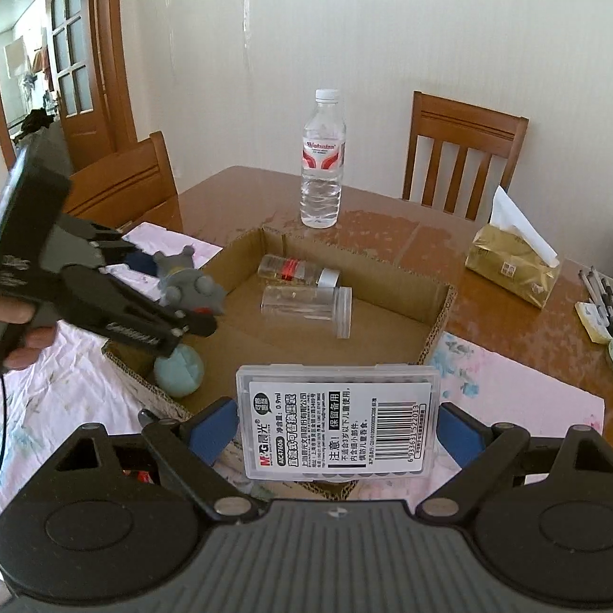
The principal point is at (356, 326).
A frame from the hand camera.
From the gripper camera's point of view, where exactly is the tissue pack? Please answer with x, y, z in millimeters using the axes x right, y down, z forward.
223, -90, 438

